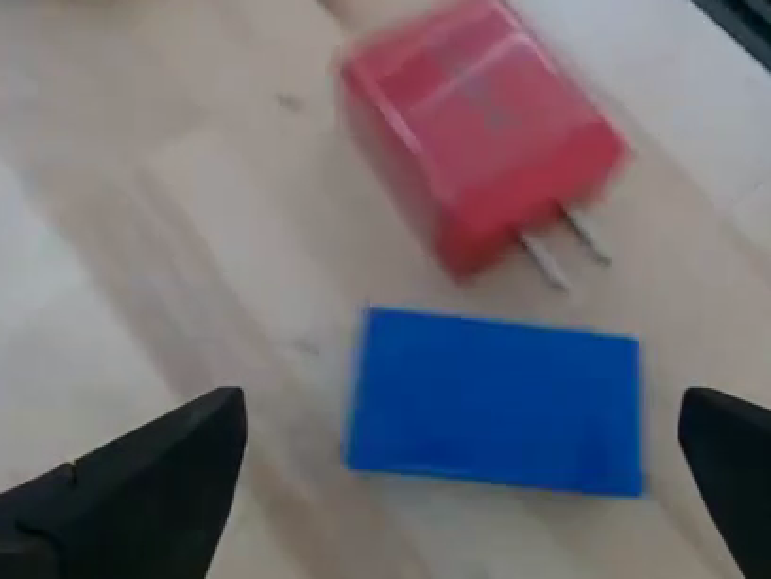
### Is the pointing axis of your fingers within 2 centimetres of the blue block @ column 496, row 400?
Yes.

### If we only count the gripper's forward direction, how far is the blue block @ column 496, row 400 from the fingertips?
0.010 metres or so.

